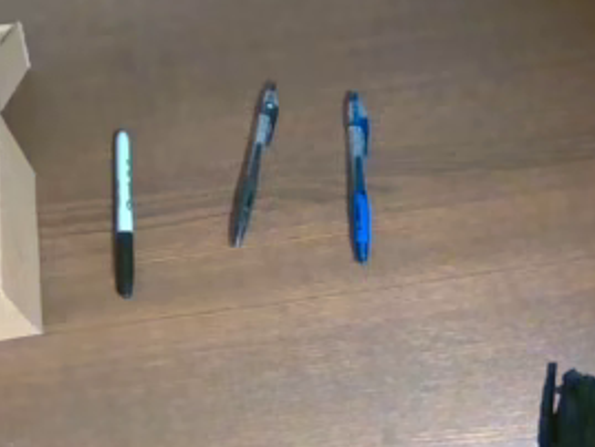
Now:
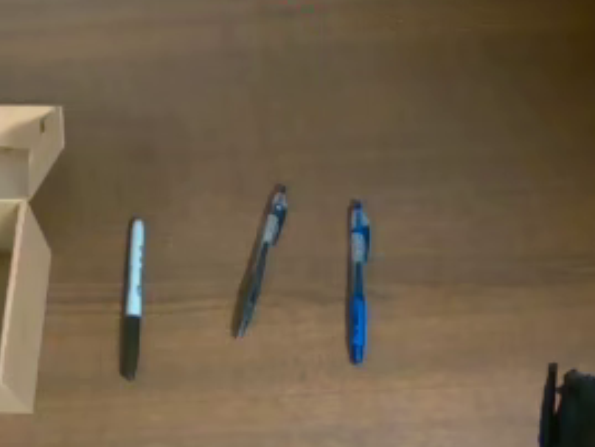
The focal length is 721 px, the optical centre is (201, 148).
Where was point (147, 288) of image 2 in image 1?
[137, 202]
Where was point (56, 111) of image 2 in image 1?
[15, 29]
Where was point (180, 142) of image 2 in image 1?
[160, 46]
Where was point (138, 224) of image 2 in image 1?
[122, 137]
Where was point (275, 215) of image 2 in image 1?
[266, 115]
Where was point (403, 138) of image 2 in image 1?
[398, 21]
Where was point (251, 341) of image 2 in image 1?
[250, 247]
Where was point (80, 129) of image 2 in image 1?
[52, 42]
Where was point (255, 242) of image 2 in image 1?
[247, 145]
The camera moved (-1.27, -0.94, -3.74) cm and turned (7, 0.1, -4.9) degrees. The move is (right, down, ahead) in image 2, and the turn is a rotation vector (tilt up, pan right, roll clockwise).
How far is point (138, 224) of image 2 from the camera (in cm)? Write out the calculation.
Same point in image 1: (122, 137)
Lens distortion: small
Corrected for the turn = (122, 137) rotated by (-7, -0.1, 4.9) degrees = (118, 218)
Shift in x = 118 - 138 = -20 px
Pixels from centre = 118 - 201 = -83 px
Depth = (focal length · move right - pixels from centre · move ahead) / shift = (721 · (-1.27) - (-83) · (-3.74)) / (-20) = (-915.67 - 310.42) / (-20) = -1226.09 / (-20) = 61.3 cm
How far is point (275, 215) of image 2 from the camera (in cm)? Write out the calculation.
Same point in image 1: (266, 115)
Lens distortion: small
Corrected for the turn = (266, 115) rotated by (-7, -0.1, 4.9) degrees = (264, 209)
Shift in x = 264 - 275 = -11 px
Pixels from centre = 264 - 201 = 63 px
Depth = (focal length · move right - pixels from centre · move ahead) / shift = (721 · (-1.27) - 63 · (-3.74)) / (-11) = (-915.67 - (-235.62)) / (-11) = -680.05 / (-11) = 61.8 cm
